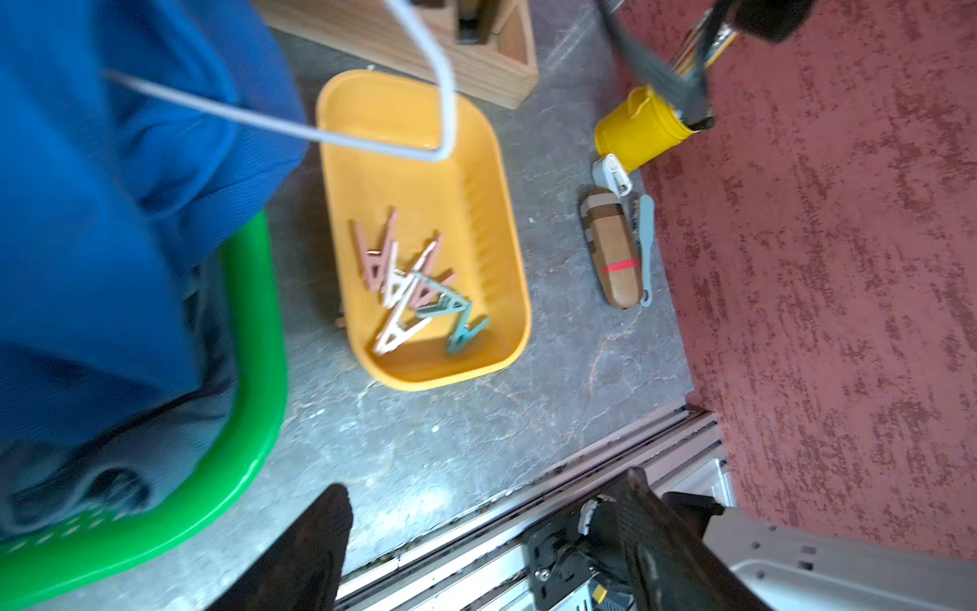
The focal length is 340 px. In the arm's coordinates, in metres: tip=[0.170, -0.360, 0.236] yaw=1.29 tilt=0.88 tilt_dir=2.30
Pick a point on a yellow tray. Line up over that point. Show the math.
Yellow tray: pixel (476, 133)
Spot straight below the gripper: (337, 430)
Error right in the image ≈ 0.098 m
Error up in the image ≈ 0.264 m
Image right, in the arm's axes = (cos(yaw), sin(yaw)) = (cos(1.29), sin(1.29)) = (0.277, 0.961)
Image up, in the arm's axes = (-sin(yaw), cos(yaw)) = (-0.961, 0.277)
Move = error right × image right + error up × image up = 0.098 × (0.277, 0.961) + 0.264 × (-0.961, 0.277) = (-0.227, 0.167) m
Goal = tip + move = (0.170, -0.360) + (-0.227, 0.167) = (-0.057, -0.193) m
Length of the move = √((-0.227)² + 0.167²) = 0.282 m
Lined up already (within 0.02 m)? 0.282 ≥ 0.02, so no
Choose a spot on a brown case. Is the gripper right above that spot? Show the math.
Brown case: pixel (613, 253)
Spot straight below the gripper: (337, 430)
Error right in the image ≈ 0.323 m
Error up in the image ≈ 0.195 m
Image right, in the arm's axes = (cos(yaw), sin(yaw)) = (cos(1.29), sin(1.29)) = (0.277, 0.961)
Image up, in the arm's axes = (-sin(yaw), cos(yaw)) = (-0.961, 0.277)
Move = error right × image right + error up × image up = 0.323 × (0.277, 0.961) + 0.195 × (-0.961, 0.277) = (-0.098, 0.364) m
Goal = tip + move = (0.170, -0.360) + (-0.098, 0.364) = (0.072, 0.004) m
Length of the move = √((-0.098)² + 0.364²) = 0.377 m
Lined up (within 0.02 m)? 0.377 ≥ 0.02, so no
